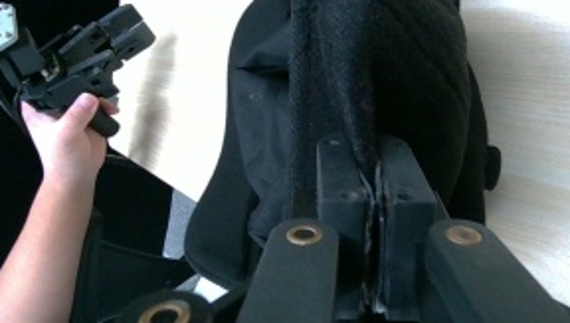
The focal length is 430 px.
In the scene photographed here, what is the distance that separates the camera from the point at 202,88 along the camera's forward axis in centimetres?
44.6

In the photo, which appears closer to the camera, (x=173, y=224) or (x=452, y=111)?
(x=452, y=111)

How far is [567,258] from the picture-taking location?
0.19 metres

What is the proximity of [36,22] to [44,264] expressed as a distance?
0.89 m

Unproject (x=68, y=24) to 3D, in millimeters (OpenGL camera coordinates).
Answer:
(-586, 373, -1201)

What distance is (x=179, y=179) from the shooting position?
489mm

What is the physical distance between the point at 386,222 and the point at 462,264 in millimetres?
18

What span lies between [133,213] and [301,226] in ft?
4.76

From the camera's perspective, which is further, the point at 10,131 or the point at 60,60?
the point at 10,131

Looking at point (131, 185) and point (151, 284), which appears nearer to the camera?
point (151, 284)

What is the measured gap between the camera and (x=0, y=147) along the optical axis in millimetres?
1197

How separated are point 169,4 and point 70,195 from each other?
0.24 m

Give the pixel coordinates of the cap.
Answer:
[388,50]

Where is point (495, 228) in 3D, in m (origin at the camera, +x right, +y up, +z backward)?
(0.109, -0.035, -0.215)

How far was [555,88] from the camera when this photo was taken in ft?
0.62

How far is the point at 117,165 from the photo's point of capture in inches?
53.83

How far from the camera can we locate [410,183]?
82mm

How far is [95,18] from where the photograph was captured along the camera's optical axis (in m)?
1.24
